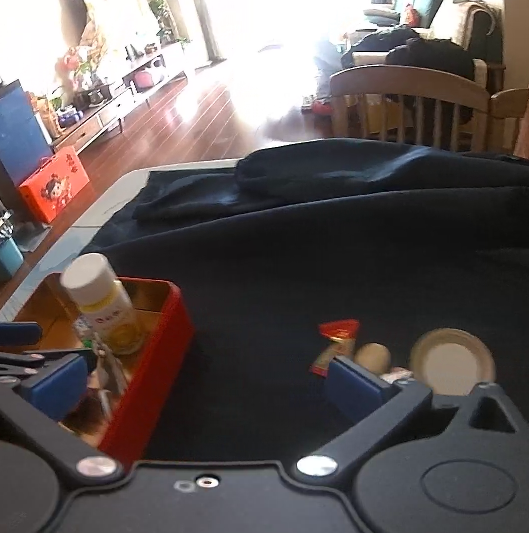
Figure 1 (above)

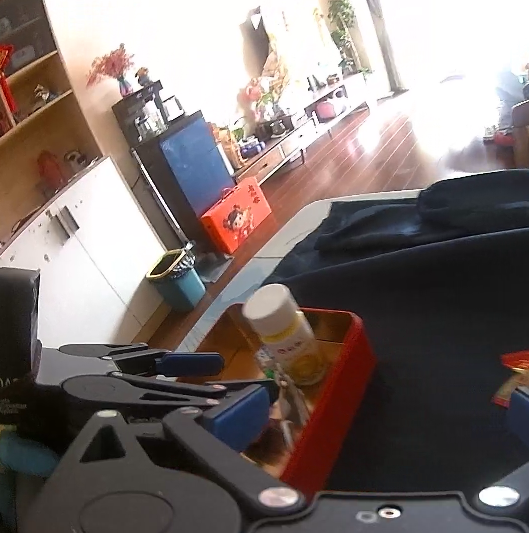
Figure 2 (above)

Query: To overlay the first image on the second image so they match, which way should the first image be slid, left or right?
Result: right
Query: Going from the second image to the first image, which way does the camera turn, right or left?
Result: right
